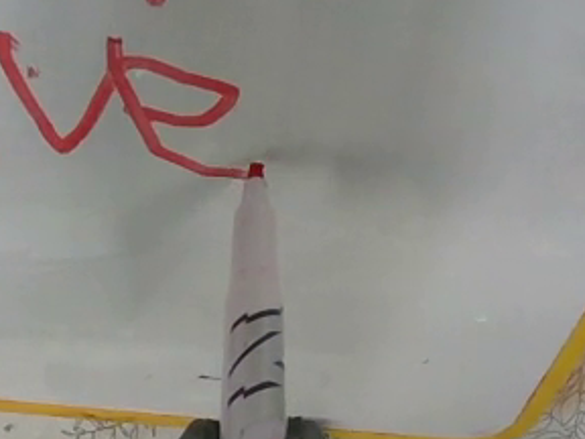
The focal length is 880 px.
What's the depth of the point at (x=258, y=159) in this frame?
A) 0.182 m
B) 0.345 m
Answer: A) 0.182 m
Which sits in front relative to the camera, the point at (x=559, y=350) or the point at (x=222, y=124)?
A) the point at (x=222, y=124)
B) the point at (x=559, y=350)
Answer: A) the point at (x=222, y=124)
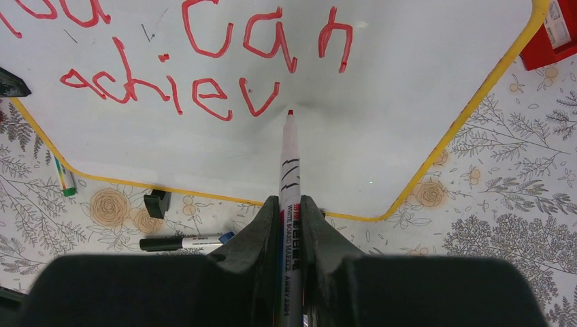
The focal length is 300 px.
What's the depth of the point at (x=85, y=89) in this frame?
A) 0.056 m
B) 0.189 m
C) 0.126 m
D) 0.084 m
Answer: B) 0.189 m
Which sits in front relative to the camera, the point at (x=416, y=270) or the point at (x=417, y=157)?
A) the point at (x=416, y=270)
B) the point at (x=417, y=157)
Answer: A) the point at (x=416, y=270)
